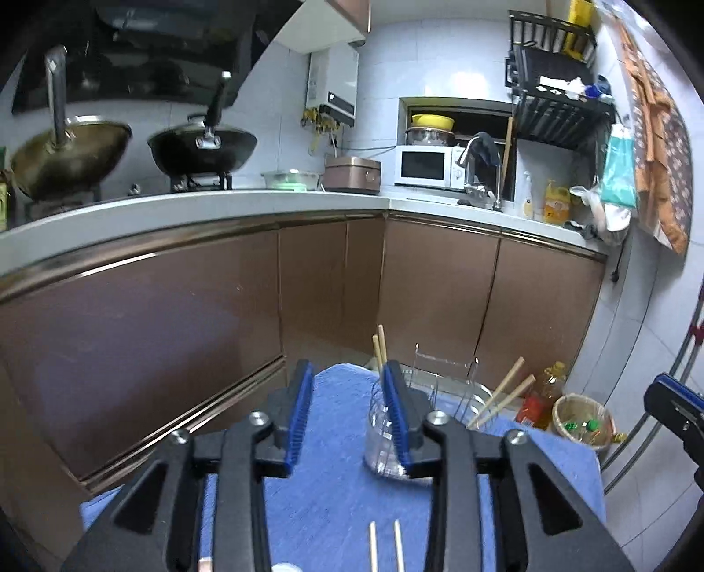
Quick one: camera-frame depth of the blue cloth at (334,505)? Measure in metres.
0.255
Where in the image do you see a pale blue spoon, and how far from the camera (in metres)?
pale blue spoon not visible
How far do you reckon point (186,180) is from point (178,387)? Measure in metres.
0.529
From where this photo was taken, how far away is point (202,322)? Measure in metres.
0.416
